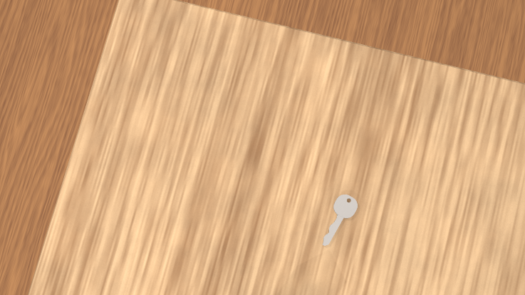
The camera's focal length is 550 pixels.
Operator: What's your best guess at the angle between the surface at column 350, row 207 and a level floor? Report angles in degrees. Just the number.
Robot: 0
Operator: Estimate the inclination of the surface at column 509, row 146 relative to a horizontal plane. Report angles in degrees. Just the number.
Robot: 0
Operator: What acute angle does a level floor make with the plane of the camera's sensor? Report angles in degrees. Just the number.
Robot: 10
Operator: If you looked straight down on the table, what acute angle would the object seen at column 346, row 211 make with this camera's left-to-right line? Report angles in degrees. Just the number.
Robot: 60
